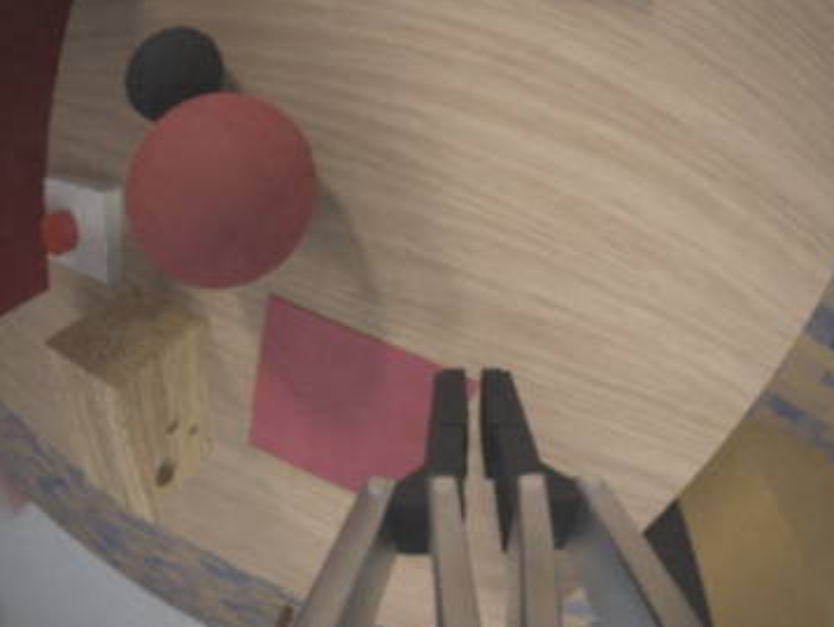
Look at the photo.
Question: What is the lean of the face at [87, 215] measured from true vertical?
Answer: 88°.

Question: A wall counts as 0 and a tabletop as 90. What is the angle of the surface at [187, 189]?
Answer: 67°.

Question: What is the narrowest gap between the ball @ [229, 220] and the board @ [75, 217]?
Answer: 6.5 centimeters.

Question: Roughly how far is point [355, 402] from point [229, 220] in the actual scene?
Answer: 11.2 centimeters.

